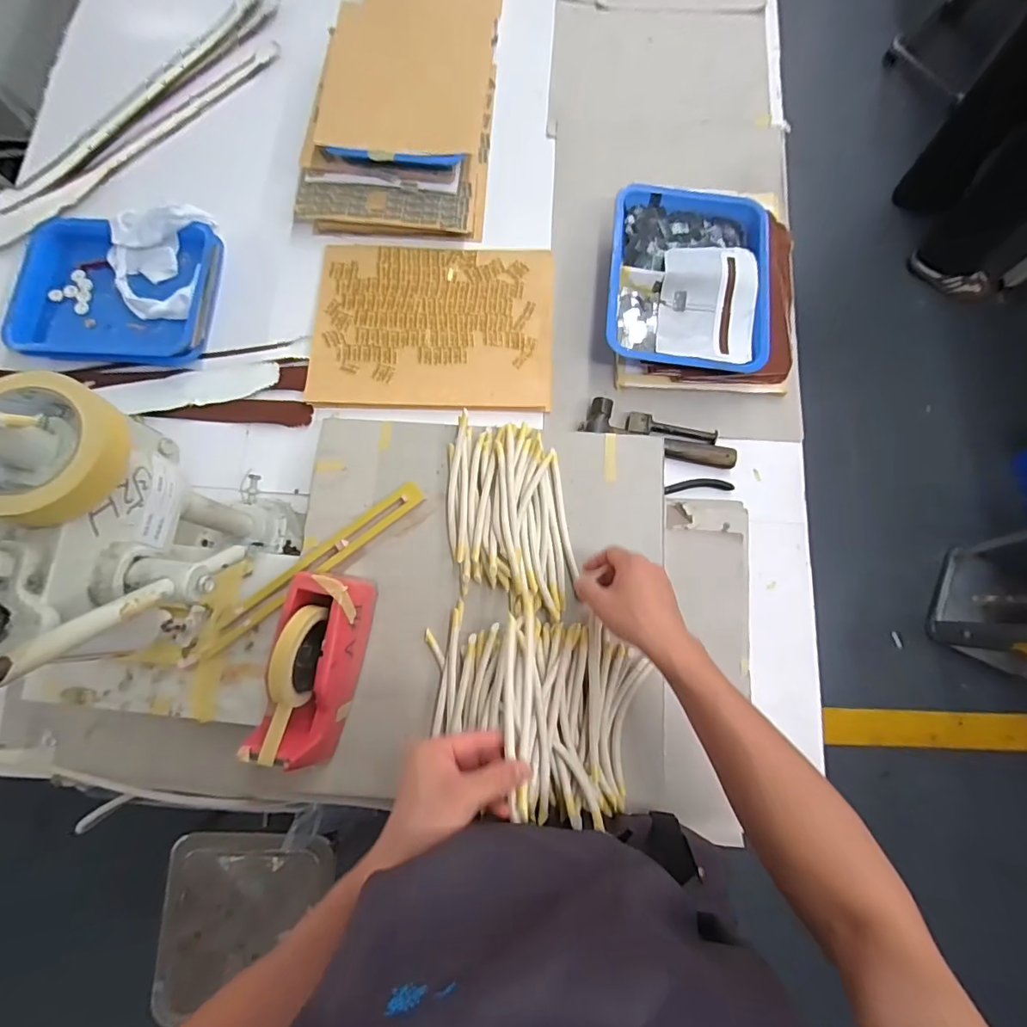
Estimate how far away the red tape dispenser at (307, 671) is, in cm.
53.9
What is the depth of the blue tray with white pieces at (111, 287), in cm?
74.5
